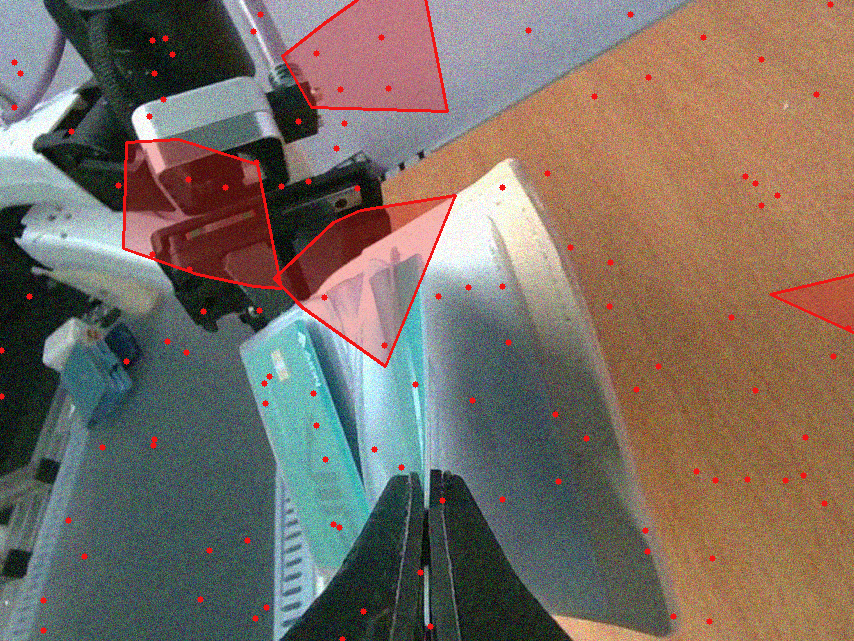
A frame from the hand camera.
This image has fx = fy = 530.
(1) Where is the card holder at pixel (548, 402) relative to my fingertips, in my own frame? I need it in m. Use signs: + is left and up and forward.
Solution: (-0.027, +0.004, +0.026)
